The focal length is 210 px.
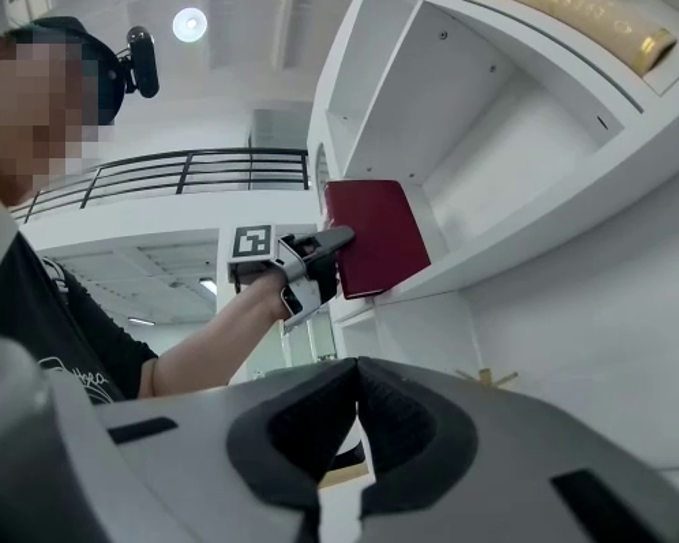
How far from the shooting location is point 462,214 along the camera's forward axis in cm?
41.7

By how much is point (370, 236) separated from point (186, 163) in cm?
291.3

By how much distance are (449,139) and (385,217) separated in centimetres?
26.8

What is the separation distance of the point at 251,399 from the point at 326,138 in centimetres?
66.0

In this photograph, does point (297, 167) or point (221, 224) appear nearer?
point (221, 224)

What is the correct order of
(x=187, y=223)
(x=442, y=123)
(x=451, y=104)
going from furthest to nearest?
(x=187, y=223)
(x=442, y=123)
(x=451, y=104)

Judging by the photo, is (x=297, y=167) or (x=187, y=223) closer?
(x=187, y=223)

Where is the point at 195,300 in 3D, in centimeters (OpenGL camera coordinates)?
(-293.3, -62.0, -379.6)

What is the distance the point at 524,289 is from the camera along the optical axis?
29.8 centimetres

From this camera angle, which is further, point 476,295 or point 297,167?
point 297,167

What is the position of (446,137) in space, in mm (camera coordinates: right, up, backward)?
(240, 305, -376)

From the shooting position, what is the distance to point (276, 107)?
9.208 ft

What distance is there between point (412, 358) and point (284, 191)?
6.898ft

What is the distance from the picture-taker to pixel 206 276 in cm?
299.2

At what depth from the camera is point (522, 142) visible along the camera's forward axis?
247 mm

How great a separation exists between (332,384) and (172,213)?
2.41 meters

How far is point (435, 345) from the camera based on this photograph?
377mm

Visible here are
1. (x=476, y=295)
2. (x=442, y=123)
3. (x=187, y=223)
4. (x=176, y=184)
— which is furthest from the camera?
(x=176, y=184)

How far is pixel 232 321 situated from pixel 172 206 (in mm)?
2264

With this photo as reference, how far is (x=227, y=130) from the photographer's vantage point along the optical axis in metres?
2.84

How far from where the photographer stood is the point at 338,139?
1.730 ft

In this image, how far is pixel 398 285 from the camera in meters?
0.30

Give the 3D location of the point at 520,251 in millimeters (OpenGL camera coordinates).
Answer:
(223, 22, -200)
